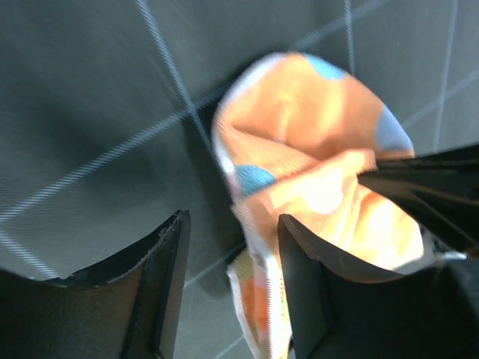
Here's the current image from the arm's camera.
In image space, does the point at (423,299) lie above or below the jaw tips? below
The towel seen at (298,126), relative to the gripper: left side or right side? right
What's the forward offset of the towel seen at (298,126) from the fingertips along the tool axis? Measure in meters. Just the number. 0.055
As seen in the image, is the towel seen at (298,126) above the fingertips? yes
